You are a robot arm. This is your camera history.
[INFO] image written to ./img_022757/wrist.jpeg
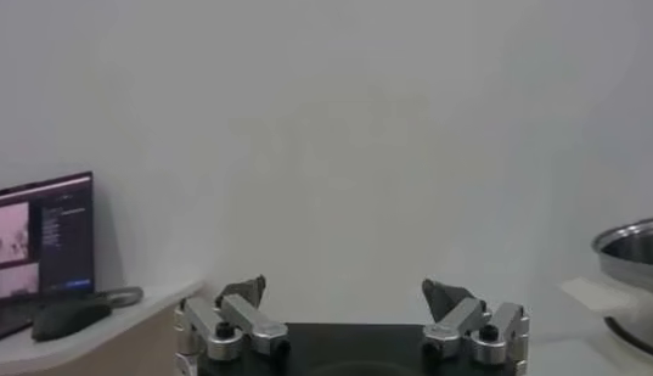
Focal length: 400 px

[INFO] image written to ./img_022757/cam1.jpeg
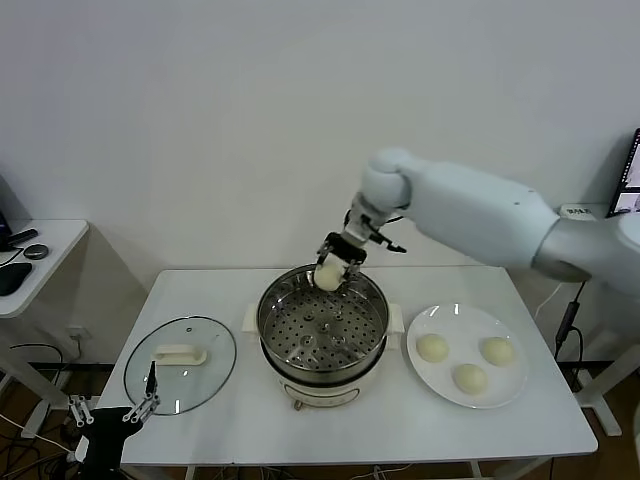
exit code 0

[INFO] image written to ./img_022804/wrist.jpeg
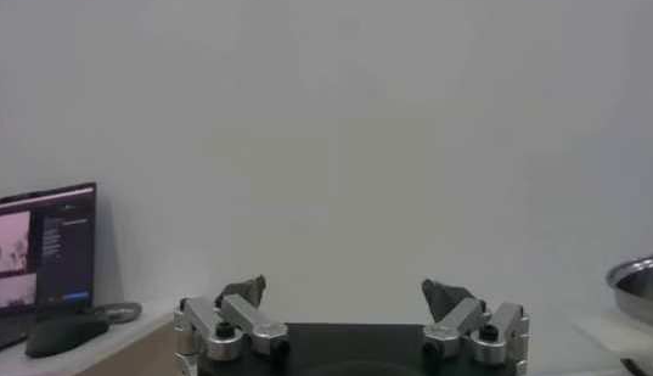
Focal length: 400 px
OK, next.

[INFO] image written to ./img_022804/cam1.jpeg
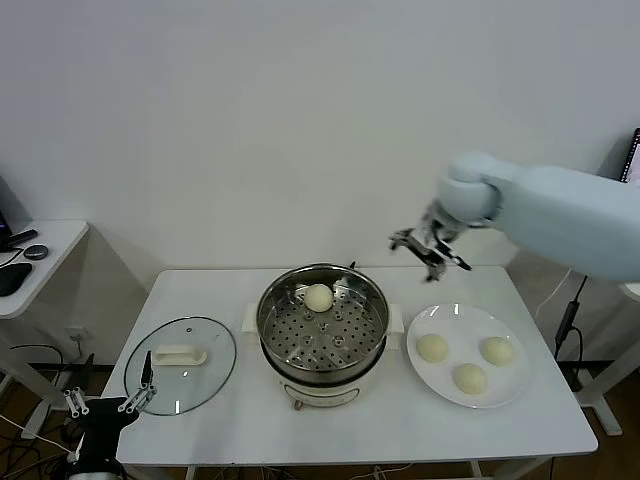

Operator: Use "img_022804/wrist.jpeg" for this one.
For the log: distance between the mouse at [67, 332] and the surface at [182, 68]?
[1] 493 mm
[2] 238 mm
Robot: 1
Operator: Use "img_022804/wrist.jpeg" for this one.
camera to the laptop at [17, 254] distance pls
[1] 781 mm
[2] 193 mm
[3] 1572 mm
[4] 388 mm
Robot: 1
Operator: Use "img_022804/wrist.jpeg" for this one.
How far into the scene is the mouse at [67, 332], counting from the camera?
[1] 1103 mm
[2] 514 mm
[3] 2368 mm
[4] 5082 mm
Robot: 2
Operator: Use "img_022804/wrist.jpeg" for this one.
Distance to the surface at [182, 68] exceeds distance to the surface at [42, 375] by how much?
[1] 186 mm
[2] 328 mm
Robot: 2
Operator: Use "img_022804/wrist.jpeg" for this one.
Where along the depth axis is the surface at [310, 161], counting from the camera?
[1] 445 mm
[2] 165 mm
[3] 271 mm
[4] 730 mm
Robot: 4
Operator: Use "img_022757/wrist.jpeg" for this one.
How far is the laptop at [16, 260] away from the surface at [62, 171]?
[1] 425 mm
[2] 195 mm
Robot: 2
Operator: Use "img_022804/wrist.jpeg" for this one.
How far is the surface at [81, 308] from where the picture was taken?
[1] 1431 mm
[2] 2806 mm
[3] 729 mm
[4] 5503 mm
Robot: 3
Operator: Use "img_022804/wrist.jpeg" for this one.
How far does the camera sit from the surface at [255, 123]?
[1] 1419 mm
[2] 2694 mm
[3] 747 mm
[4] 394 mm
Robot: 3
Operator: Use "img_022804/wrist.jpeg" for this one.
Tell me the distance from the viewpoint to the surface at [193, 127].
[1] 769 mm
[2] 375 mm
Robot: 1
